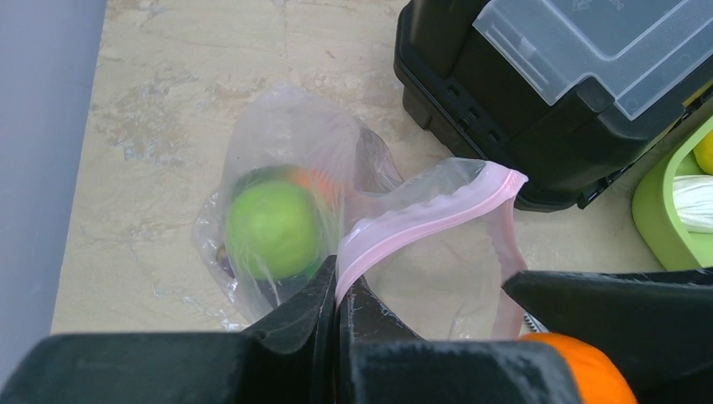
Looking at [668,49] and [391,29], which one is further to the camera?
[391,29]

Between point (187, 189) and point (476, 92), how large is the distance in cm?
31.9

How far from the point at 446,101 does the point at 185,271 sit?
0.32 metres

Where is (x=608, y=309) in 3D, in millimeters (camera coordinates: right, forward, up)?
(102, 148, -44)

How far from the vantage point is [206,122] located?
1.372 feet

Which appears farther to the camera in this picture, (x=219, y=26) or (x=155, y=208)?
(x=219, y=26)

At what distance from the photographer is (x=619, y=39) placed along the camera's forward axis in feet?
0.68

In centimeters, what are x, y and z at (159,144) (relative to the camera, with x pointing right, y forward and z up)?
(-23.2, 41.4, 6.8)

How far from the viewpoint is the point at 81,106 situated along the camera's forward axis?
0.42m

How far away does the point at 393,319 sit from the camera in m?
0.08

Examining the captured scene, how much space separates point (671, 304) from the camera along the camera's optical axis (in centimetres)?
13.7

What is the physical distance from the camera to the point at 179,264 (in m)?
0.39

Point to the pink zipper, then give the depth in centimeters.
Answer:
(437, 215), 12.3 centimeters

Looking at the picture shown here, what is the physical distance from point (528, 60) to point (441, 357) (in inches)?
8.87

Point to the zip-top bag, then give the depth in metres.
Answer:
(294, 135), 0.408 metres

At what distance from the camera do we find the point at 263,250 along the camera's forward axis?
28.9cm

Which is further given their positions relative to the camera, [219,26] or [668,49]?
[219,26]

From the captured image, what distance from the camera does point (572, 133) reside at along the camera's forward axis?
216 mm

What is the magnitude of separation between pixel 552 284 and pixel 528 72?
5.09 inches
